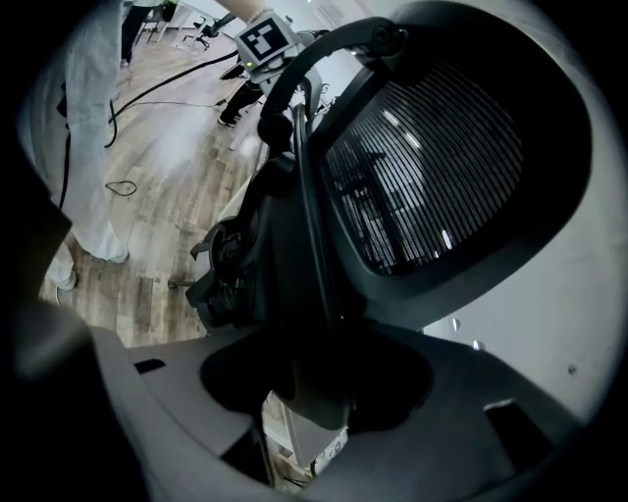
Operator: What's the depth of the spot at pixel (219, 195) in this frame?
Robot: 107.7 cm
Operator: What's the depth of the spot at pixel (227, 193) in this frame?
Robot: 114.5 cm
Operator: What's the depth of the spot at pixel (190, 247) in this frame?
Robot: 81.2 cm
